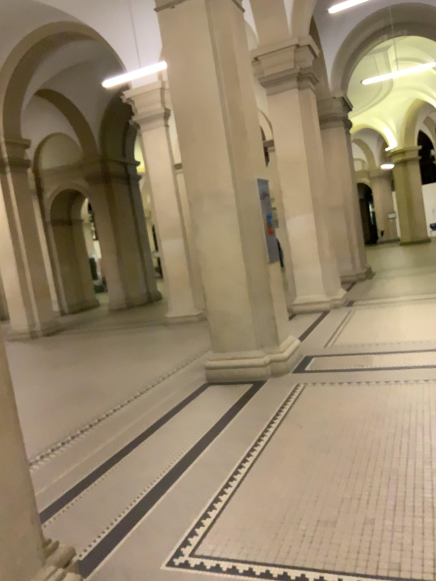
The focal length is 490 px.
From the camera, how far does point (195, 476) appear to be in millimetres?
3094

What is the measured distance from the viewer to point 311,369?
16.4 ft

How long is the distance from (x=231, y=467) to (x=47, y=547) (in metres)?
1.33

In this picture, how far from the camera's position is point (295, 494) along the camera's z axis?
2.70m

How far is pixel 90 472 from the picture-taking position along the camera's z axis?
3.41m

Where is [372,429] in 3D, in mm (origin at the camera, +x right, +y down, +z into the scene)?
(1084, 1010, 3400)

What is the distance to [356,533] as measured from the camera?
2.28 m

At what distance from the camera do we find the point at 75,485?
3197 mm

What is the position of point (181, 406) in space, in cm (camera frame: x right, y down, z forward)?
(-33, 116, 463)

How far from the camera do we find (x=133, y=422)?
4.41 metres

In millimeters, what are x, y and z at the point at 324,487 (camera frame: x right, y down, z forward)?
(603, 1140, 2727)

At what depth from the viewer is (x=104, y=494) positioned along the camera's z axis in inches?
120

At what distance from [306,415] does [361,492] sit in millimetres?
1212

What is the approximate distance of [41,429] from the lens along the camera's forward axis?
452 centimetres

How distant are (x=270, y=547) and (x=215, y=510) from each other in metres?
0.46
